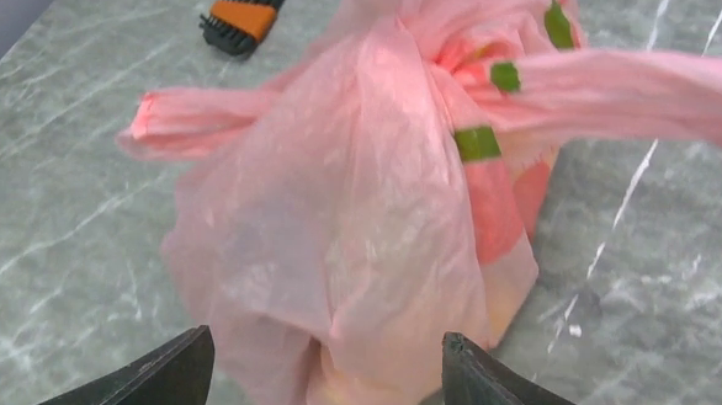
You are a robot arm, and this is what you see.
Operator: Hand placement for shoving the black-and-orange brush at (237,24) away from the gripper: right or left side of it, from the camera's view? Answer in JSON.
Robot: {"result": "right"}
Operator: Assuming grippers parked at each side edge of the image and the closer one picks things up, will the right gripper pick up the black-and-orange brush at (237,24)? Answer in JSON.
Robot: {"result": "no"}
